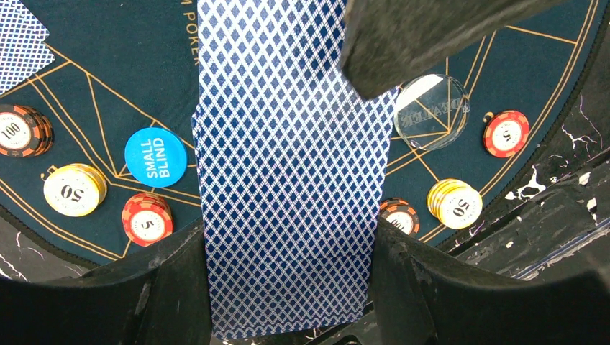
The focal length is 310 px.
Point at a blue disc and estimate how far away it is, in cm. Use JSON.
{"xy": [155, 150], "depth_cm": 25.0}
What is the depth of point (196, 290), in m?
0.102
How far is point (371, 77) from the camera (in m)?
0.069
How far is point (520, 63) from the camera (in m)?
0.261
